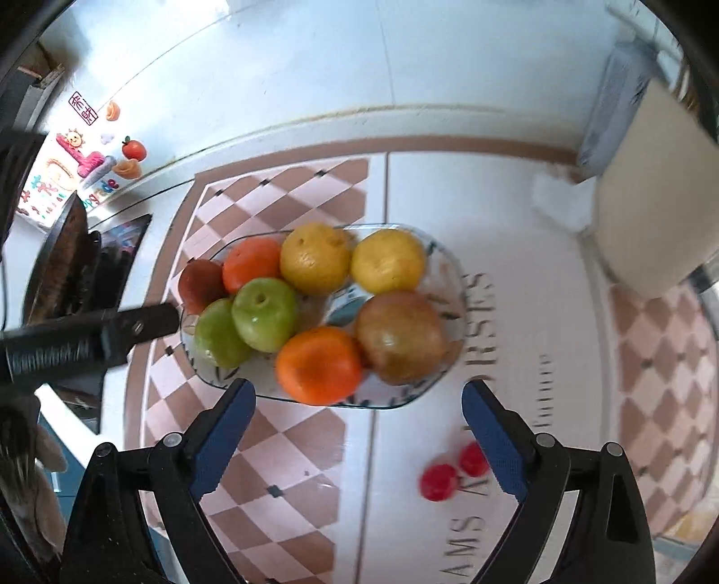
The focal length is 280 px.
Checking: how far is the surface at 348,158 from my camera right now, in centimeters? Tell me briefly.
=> The depth of the surface at 348,158 is 32.5 cm.
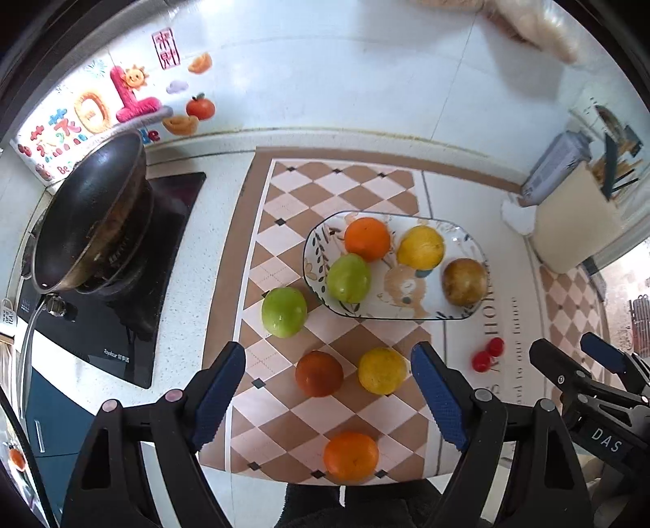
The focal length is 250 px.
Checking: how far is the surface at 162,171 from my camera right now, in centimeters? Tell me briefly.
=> The depth of the surface at 162,171 is 43.2 cm.
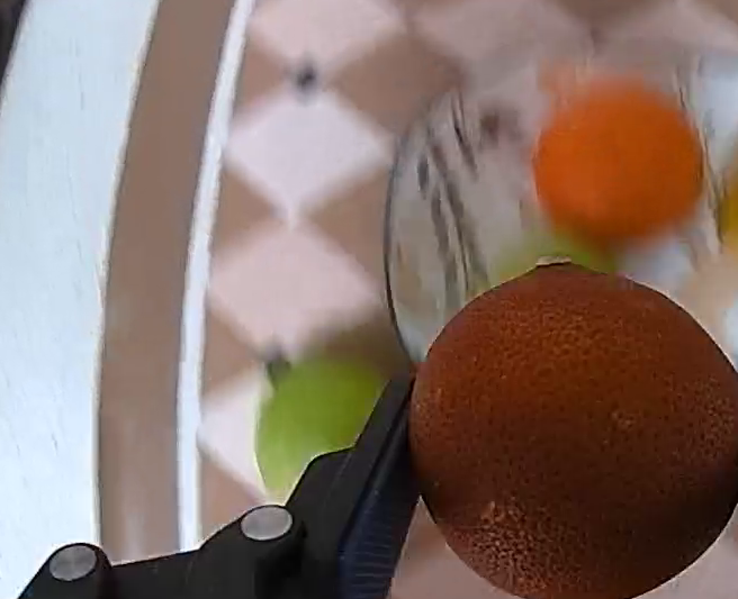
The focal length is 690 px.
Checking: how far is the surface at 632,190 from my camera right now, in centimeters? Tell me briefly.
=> The depth of the surface at 632,190 is 22.0 cm.
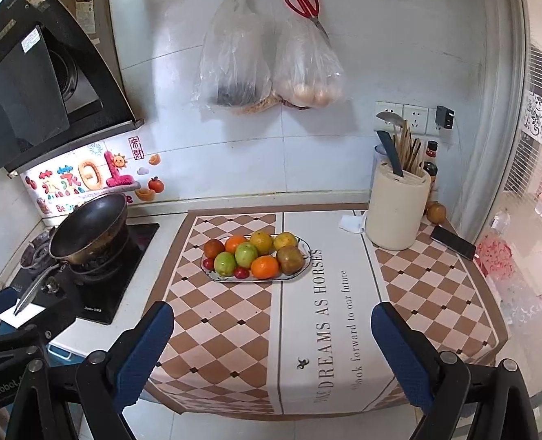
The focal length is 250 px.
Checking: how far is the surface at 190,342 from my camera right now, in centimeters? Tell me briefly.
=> The depth of the surface at 190,342 is 46.6 cm.
